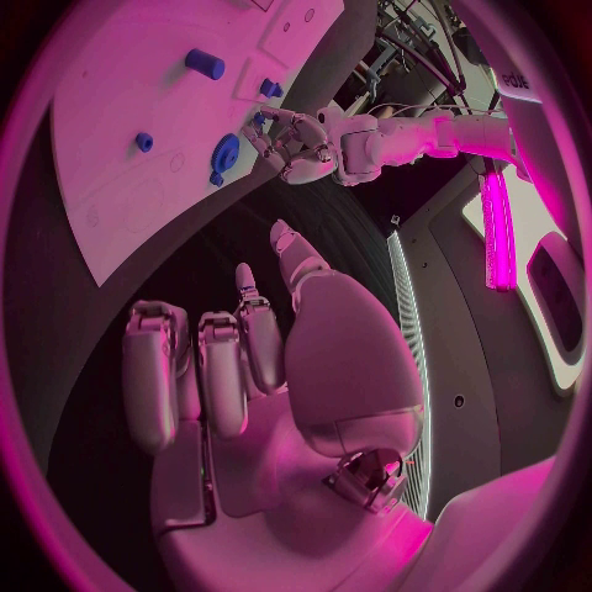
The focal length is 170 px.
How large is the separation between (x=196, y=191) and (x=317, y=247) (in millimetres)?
938

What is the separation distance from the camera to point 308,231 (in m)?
1.109

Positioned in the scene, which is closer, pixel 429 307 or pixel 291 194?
pixel 291 194

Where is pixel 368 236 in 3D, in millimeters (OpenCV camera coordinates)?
(1040, -642, 2047)

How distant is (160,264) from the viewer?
268 mm

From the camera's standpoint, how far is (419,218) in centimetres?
216.4

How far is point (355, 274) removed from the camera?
1.361m

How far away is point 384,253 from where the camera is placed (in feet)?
7.576

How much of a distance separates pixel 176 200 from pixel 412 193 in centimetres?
330.9

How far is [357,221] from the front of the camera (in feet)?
6.444

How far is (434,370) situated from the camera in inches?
42.46

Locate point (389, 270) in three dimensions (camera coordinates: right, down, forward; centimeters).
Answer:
(142.6, -28.9, 216.1)

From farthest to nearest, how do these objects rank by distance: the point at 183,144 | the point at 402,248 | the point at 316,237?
1. the point at 402,248
2. the point at 316,237
3. the point at 183,144

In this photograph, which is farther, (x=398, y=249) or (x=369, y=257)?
(x=398, y=249)

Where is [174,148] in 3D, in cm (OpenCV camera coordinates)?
(-13.9, -14.0, 13.9)

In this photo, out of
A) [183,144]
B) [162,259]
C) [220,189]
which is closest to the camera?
[183,144]

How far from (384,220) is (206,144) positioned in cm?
297.6

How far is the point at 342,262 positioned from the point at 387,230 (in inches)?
74.99

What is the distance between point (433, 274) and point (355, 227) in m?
1.067

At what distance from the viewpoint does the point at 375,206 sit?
2418mm

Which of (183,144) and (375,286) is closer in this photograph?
(183,144)

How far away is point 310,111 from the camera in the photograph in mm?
407

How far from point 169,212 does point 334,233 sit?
52.50 inches
